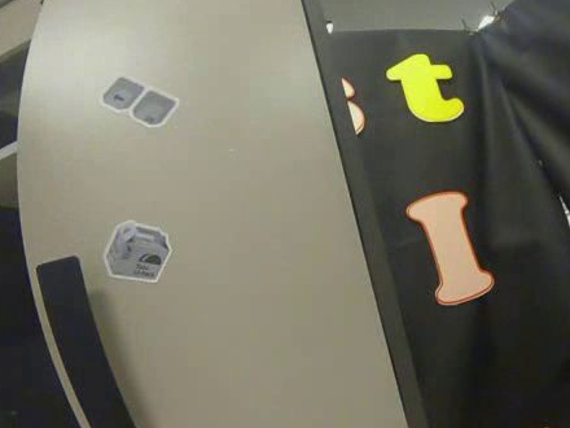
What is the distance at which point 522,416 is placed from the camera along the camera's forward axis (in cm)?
83.0

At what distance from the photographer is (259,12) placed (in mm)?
353

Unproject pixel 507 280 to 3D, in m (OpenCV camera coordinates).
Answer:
(0.573, 0.184, 0.944)

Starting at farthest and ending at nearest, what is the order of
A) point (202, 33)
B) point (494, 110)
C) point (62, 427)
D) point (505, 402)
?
point (494, 110)
point (505, 402)
point (62, 427)
point (202, 33)

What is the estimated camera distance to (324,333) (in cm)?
30.3

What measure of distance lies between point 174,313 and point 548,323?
38.41 inches

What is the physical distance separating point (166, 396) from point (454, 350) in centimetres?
84.4

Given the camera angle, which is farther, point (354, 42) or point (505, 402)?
point (354, 42)

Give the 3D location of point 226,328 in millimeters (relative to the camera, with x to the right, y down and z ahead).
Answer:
(-47, 95, 297)

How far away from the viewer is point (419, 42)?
47.43 inches

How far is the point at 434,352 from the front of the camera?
91.0 centimetres

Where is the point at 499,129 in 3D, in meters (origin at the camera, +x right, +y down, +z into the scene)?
(0.606, -0.308, 1.076)

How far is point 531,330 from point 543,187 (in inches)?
17.60

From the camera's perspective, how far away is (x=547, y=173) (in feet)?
3.165

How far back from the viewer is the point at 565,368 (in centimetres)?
81.7

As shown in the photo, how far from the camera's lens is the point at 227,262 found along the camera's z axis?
1.007 ft

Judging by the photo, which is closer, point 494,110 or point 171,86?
point 171,86

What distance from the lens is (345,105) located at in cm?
34.0

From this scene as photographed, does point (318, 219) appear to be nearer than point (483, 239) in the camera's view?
Yes

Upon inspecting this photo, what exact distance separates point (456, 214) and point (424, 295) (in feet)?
0.851

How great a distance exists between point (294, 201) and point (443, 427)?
2.958 feet

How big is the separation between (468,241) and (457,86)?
56.8cm

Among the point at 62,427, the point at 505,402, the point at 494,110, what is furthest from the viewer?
the point at 494,110
